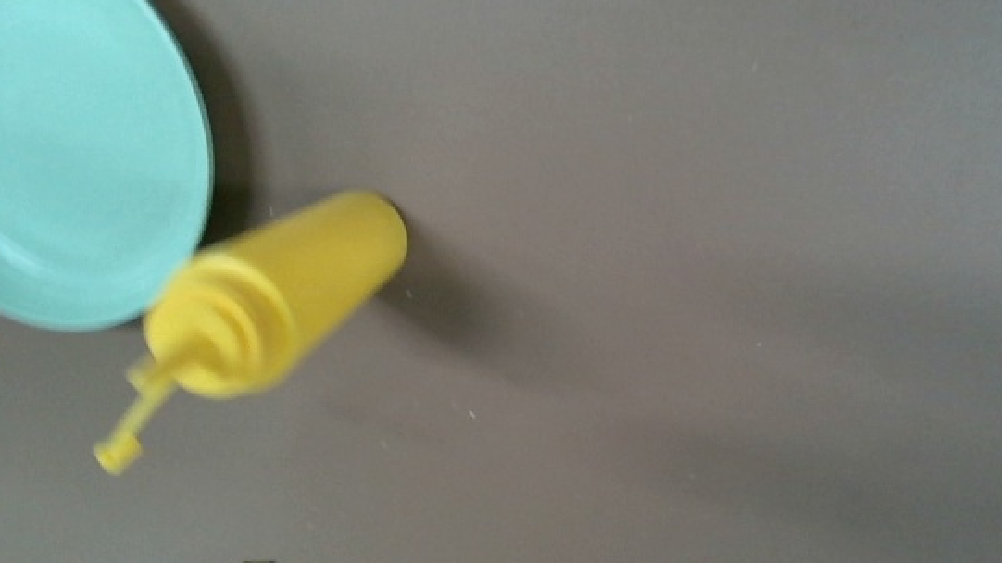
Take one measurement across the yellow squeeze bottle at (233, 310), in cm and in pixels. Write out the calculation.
Real size ≈ 4.8 cm
Edges: (201, 254), (274, 382)
Apparent size = √((274 - 201)² + (382 - 254)²) = 147 px
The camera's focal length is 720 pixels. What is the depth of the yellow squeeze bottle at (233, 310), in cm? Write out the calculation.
Distance = focal length × real size / apparent size = 720 × 4.8 / 147 = 23.5 cm
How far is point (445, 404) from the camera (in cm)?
38.8
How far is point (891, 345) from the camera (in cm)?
33.8
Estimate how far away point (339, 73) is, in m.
0.337
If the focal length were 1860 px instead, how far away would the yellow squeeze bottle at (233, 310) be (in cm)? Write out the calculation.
Distance = focal length × real size / apparent size = 1860 × 4.8 / 147 = 60.7 cm
